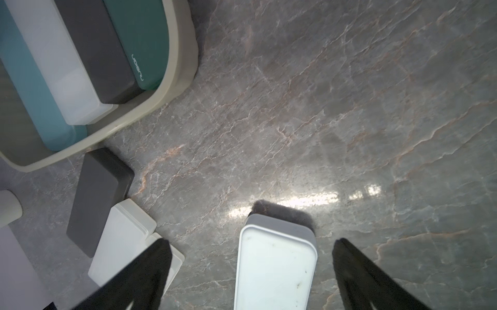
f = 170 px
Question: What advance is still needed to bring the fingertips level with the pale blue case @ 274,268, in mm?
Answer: Close to 61 millimeters.

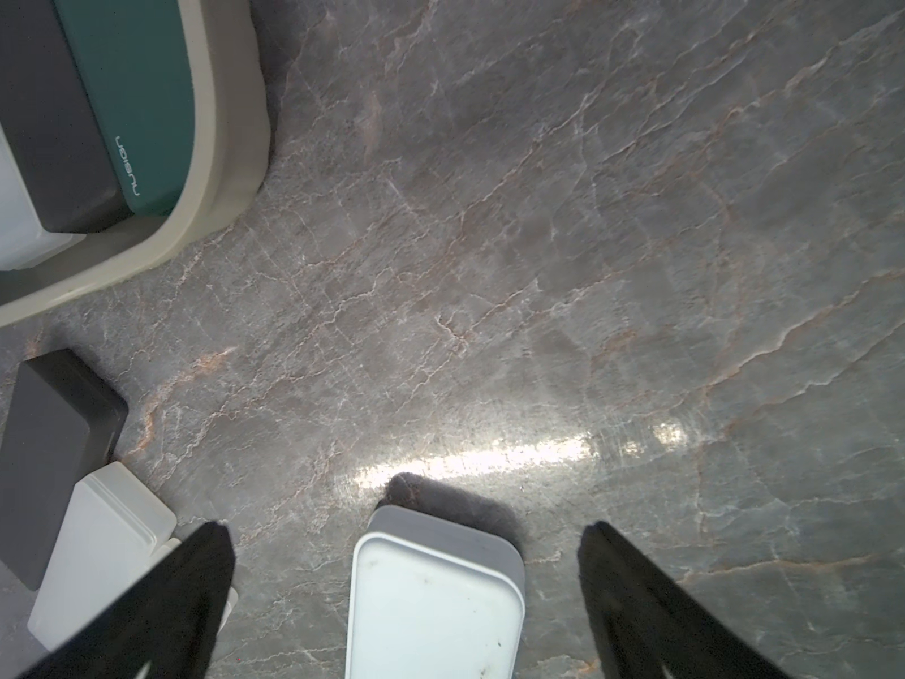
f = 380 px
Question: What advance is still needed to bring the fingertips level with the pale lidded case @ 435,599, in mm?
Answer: Close to 51 millimeters.

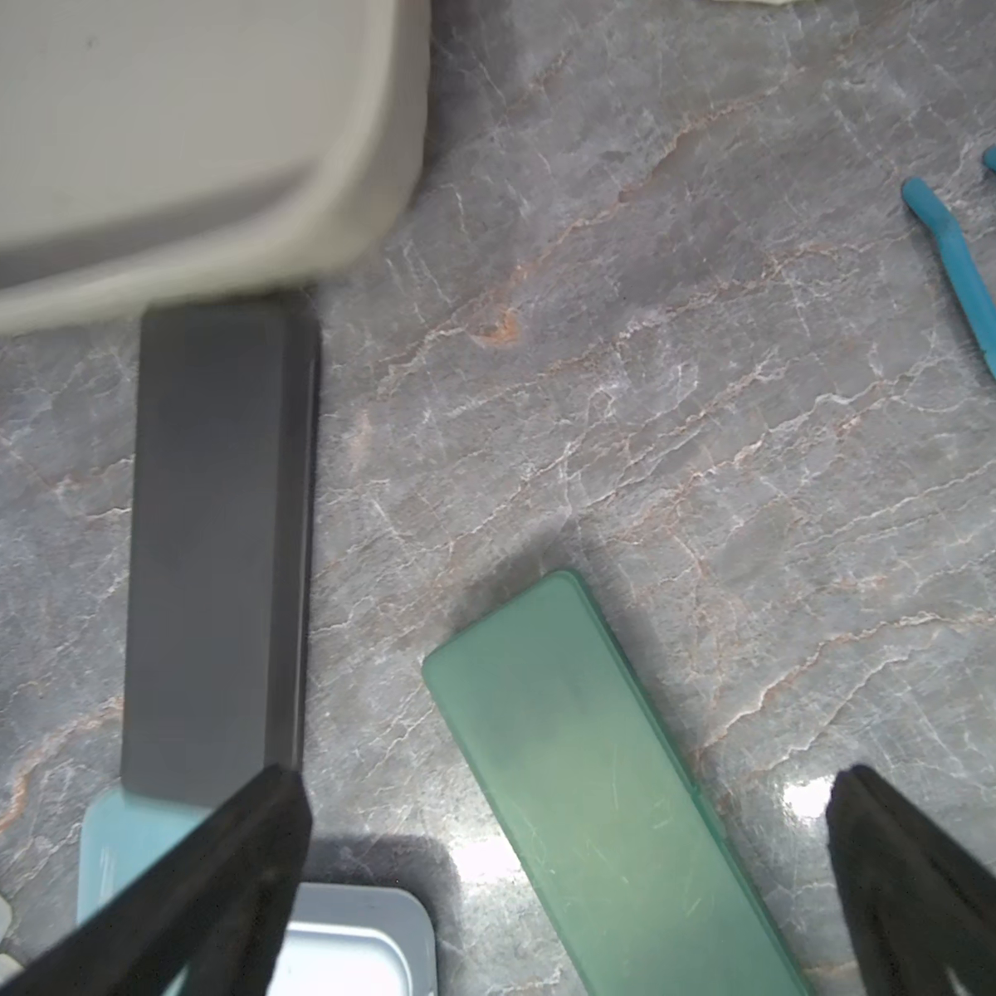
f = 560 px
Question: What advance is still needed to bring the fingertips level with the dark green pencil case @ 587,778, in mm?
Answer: Close to 74 millimeters.

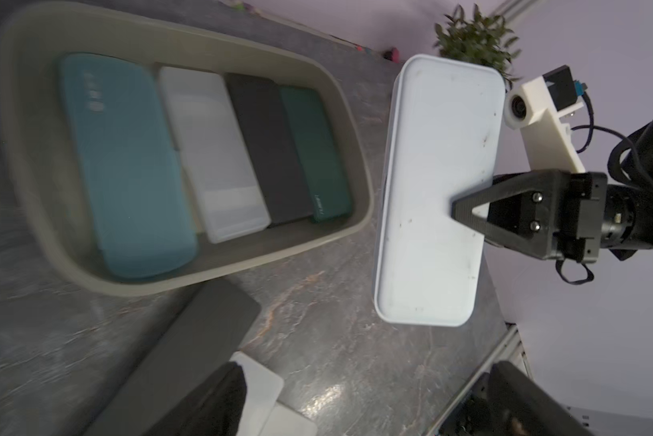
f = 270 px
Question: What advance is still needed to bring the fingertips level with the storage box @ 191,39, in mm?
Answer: Close to 296 millimeters.

